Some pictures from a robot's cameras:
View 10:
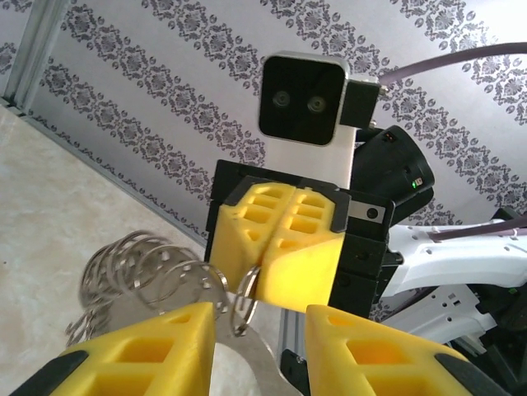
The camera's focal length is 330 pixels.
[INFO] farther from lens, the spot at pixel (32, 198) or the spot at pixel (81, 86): The spot at pixel (81, 86)
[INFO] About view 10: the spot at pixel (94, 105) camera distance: 700 millimetres
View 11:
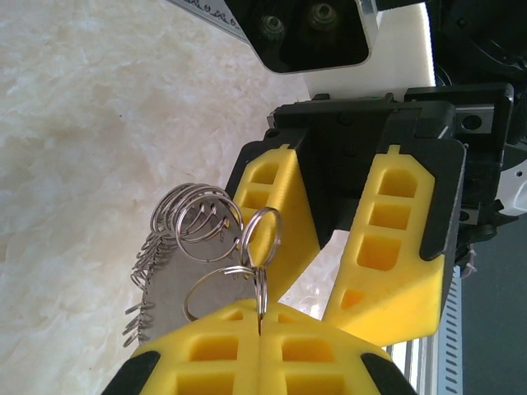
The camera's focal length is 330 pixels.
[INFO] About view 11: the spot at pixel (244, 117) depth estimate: 519 millimetres
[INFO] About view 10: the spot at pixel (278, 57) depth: 155 millimetres
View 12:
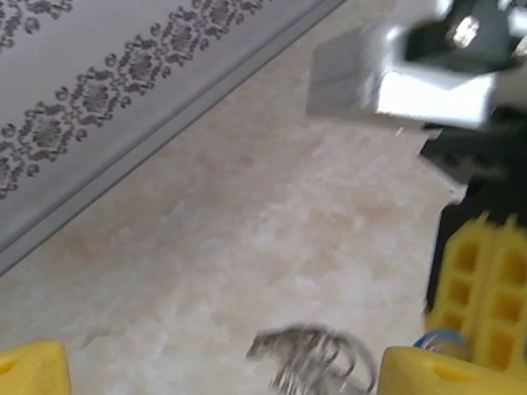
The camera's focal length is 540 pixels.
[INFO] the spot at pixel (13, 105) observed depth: 453 millimetres
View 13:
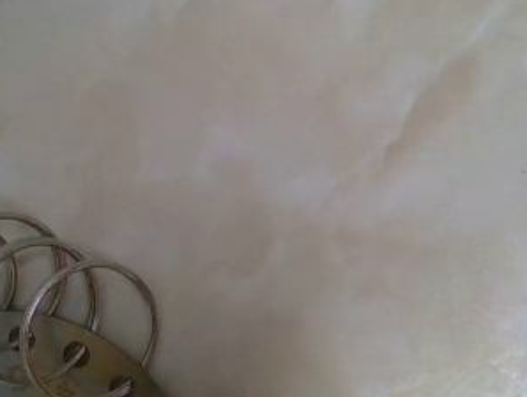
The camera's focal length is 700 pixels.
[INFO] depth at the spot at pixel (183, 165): 110 millimetres
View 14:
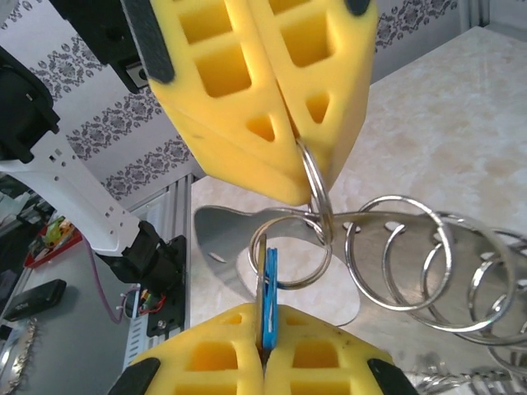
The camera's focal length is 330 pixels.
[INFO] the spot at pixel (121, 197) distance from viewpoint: 840 millimetres
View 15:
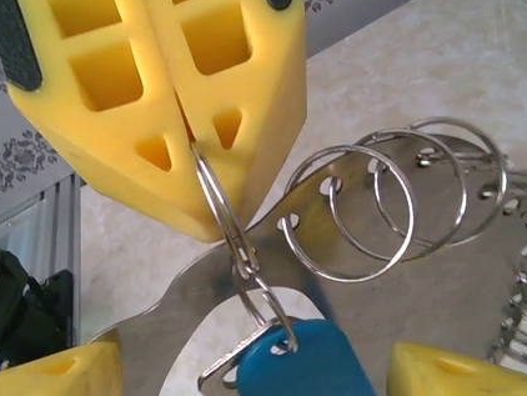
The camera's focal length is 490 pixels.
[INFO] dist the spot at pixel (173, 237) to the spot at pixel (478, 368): 538 millimetres
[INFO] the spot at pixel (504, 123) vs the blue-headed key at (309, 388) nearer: The blue-headed key at (309, 388)
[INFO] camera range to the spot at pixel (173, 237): 597 millimetres
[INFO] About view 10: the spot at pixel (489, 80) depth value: 581 millimetres
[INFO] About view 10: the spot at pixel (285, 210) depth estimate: 134 millimetres
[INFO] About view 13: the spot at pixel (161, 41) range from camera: 110 millimetres
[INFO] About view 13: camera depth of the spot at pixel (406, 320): 113 millimetres
